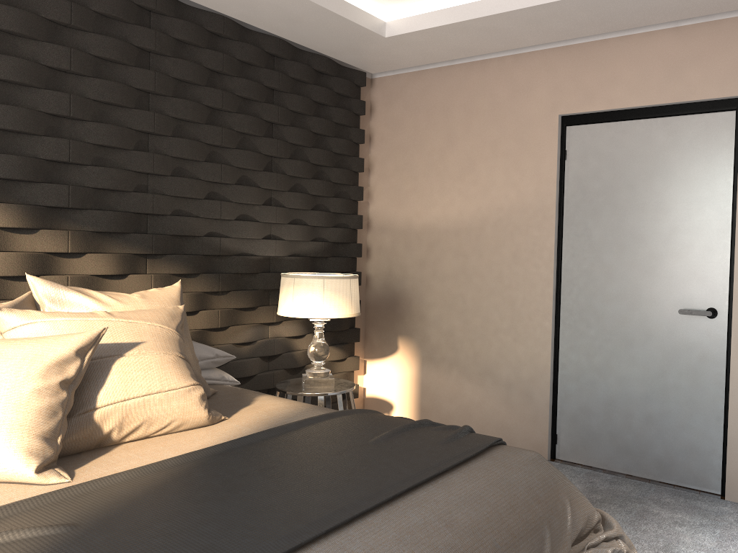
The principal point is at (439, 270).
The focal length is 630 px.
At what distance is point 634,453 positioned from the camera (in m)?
3.61

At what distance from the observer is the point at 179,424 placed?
2.09 meters

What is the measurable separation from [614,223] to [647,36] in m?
1.05

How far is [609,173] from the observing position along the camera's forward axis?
3.68m

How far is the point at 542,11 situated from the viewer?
128 inches

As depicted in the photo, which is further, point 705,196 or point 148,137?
point 705,196

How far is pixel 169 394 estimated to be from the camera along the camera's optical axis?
80.4 inches

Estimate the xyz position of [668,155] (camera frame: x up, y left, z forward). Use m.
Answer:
(0.63, -1.27, 3.50)

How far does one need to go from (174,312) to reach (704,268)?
263 cm

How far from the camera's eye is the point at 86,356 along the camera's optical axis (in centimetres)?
185

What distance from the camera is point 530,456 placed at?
7.05 ft

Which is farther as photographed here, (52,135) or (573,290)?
(573,290)

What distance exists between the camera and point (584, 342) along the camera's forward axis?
3.78 m

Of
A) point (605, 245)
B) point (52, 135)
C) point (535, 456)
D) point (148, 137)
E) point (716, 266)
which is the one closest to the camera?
point (535, 456)

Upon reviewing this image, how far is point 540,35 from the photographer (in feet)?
11.9

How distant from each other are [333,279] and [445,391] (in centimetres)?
131

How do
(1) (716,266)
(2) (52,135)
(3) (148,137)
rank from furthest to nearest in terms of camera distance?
(1) (716,266) → (3) (148,137) → (2) (52,135)

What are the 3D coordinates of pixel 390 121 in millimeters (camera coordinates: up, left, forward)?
(1062, 339, 4517)

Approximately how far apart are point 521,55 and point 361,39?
988 mm

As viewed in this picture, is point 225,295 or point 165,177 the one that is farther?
point 225,295

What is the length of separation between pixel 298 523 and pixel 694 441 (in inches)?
104

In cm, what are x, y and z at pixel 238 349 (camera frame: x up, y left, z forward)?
(-45, 115, 363)

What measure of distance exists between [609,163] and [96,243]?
2.73 m
